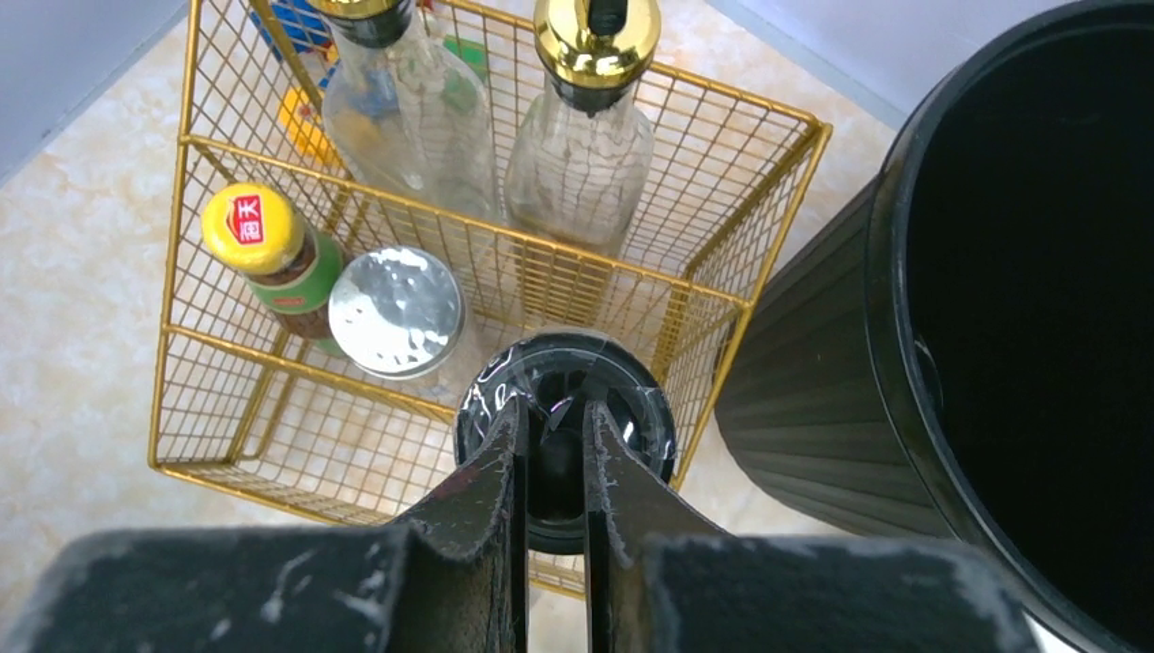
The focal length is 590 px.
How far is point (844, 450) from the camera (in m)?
0.243
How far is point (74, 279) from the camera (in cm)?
42.5
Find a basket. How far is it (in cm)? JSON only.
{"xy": [282, 429], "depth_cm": 41.6}
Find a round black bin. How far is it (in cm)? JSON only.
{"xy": [983, 357], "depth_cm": 38.9}
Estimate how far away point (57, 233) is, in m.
0.431
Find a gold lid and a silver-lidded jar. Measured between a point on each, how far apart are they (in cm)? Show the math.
Gold lid: pixel (595, 61), depth ≈ 16.0 cm
Silver-lidded jar: pixel (406, 333), depth ≈ 24.9 cm
Difference in the image plane ≈ 10.8 cm
Depth difference = 24.9 - 16.0 = 8.9 cm
Straight-line distance = √(difference in the image plane² + depth difference²) = √(10.8² + 8.9²) = 14.0 cm
